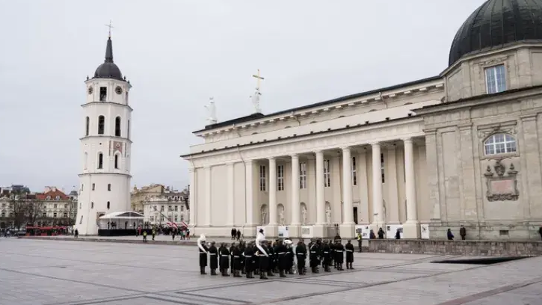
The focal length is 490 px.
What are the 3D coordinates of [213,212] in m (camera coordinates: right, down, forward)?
(-6.62, 6.92, 56.49)

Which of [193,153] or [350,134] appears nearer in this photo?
[350,134]

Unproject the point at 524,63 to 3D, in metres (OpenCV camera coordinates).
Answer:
(15.20, -5.36, 30.32)

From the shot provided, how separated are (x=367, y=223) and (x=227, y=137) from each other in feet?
77.9

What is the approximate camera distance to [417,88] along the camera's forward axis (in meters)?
43.9

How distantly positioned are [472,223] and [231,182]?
29.0 metres

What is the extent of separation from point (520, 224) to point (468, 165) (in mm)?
4527

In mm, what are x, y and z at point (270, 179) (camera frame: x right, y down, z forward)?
(-88, 2716, 50504)

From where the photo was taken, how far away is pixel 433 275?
16.7 meters

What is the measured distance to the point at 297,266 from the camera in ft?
63.6

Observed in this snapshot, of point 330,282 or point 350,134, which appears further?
point 350,134

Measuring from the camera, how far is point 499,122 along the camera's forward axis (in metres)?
30.3

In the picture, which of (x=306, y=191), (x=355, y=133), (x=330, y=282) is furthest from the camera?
(x=306, y=191)

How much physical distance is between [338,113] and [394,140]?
10914mm

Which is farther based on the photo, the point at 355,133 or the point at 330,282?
the point at 355,133

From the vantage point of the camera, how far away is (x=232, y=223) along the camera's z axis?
53417 mm

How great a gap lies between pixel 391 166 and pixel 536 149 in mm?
16258

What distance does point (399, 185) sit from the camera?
44.0 meters

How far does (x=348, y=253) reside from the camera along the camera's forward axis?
64.5ft

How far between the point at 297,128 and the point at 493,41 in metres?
21.8

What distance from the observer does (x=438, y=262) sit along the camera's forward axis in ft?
73.2

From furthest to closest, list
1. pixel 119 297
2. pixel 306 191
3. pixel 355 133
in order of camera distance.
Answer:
pixel 306 191, pixel 355 133, pixel 119 297

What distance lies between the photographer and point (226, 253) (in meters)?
17.9
